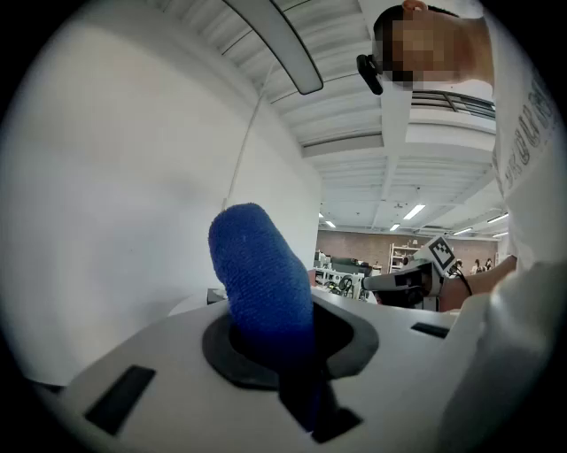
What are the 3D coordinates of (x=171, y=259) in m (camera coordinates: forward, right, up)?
(0.580, -0.590, -0.180)

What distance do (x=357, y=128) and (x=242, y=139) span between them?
4.368 ft

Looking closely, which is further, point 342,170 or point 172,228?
point 342,170

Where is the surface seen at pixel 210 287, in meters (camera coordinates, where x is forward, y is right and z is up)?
(0.779, -0.478, -0.406)

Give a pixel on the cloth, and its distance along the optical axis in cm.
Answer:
(259, 275), 6.1 cm

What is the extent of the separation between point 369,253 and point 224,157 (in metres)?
6.353

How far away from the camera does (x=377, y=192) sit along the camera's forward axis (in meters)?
2.531

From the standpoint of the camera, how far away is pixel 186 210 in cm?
64.2

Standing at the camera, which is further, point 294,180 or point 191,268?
point 294,180

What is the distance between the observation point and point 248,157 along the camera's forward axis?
0.986m

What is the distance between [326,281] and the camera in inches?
145.25

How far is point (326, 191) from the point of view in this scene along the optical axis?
307.3 centimetres

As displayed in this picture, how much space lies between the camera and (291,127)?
1.459 m

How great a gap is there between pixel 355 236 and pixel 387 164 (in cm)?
462.3

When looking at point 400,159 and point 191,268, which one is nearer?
point 191,268

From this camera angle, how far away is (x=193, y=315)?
6.2 centimetres

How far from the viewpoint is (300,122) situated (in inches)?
53.57

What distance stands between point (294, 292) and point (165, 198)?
784mm
